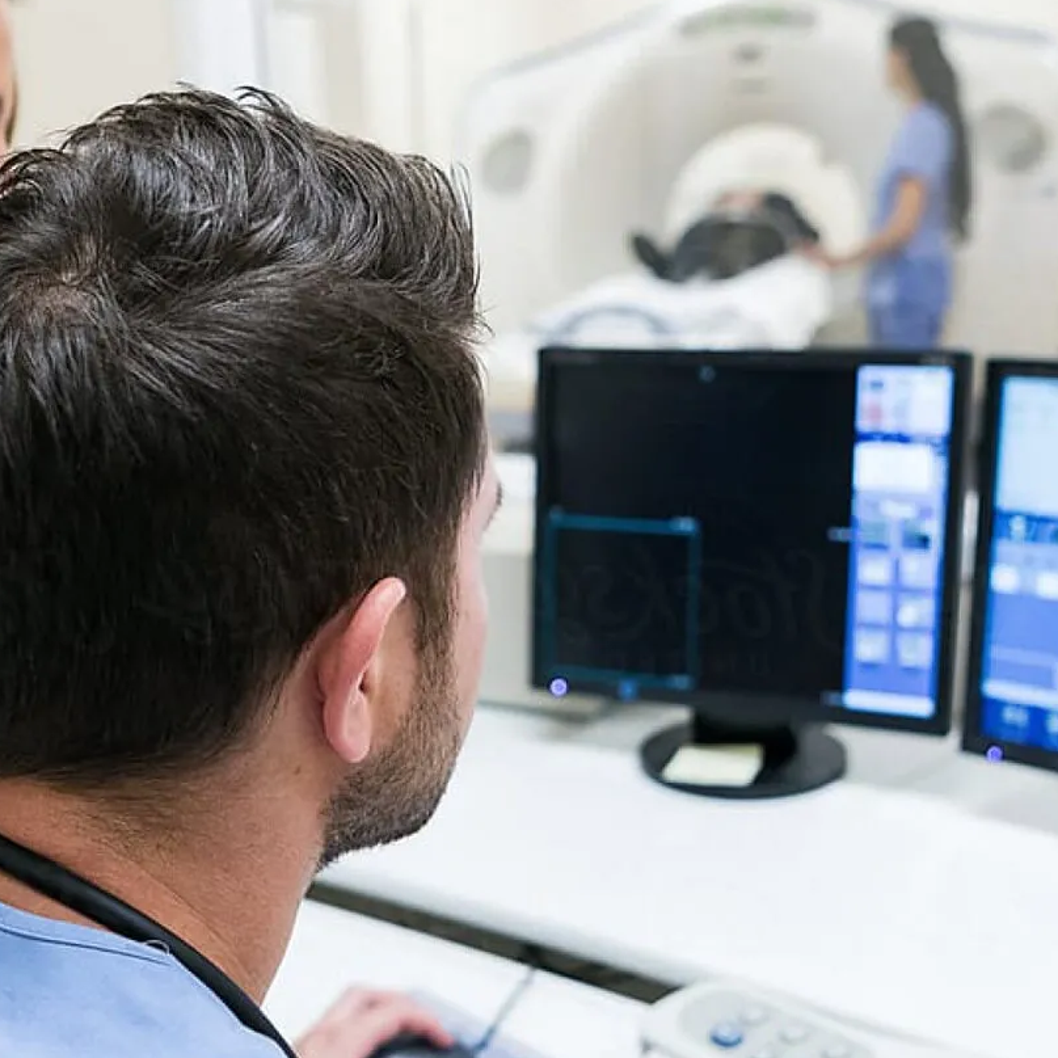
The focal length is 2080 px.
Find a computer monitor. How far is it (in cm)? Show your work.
Position in the image: (749, 544)
Opposite edges: (535, 433), (949, 650)
Span in pixels = √((949 - 535)² + (650 - 433)²) = 467 px
Actual span ≈ 38.6 cm
Depth = focal length × actual span / span in pixels = 2080 × 38.6 / 467 = 171.9 cm
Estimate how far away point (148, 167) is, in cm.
98.7
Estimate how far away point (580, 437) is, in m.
1.773
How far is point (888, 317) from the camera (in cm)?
228.6
